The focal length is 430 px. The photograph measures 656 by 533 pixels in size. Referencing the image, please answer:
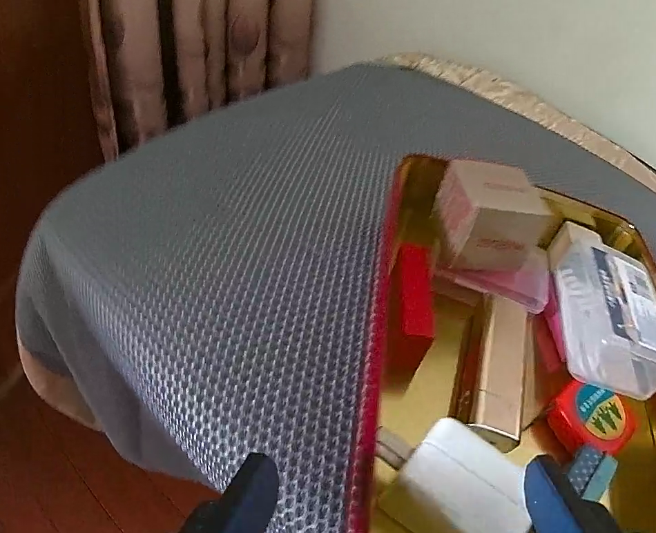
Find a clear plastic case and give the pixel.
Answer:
(614, 308)

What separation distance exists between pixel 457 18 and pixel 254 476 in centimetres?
71.7

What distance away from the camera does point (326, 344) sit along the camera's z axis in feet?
0.73

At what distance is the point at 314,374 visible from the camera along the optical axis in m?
0.21

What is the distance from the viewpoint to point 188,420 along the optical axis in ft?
0.65

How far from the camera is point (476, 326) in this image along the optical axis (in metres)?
0.22

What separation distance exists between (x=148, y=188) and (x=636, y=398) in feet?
1.23

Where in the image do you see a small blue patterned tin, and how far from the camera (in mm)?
[590,474], 141 mm

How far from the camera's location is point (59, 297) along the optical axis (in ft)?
1.04

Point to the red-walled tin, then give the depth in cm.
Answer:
(445,359), 22.0 cm

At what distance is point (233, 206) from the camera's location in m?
0.30

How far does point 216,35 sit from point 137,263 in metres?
0.58

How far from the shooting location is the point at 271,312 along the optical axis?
9.27 inches

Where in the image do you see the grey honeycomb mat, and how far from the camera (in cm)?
[215,279], 25.1 cm

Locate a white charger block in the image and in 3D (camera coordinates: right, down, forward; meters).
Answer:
[456, 495], at (0.040, 0.074, 0.119)

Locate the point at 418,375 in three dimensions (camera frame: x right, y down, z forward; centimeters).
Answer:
(4.7, 5.7, 21.3)

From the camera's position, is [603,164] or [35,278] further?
[603,164]

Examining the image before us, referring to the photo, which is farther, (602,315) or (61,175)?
(61,175)

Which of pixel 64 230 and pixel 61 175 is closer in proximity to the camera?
pixel 64 230

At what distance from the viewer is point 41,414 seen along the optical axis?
770mm

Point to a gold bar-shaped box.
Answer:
(500,369)

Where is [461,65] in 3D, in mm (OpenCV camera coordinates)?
(185, -311, 570)

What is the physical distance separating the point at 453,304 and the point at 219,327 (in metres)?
0.14
